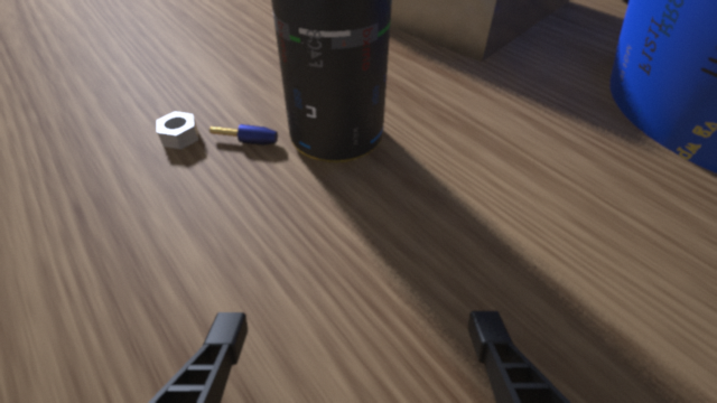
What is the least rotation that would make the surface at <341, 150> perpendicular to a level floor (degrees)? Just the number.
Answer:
0
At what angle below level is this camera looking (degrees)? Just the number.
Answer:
47
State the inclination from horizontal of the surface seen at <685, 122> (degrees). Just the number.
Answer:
78
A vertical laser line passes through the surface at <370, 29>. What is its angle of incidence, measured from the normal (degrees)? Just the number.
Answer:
90
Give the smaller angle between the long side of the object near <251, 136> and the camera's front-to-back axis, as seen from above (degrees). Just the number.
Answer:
82
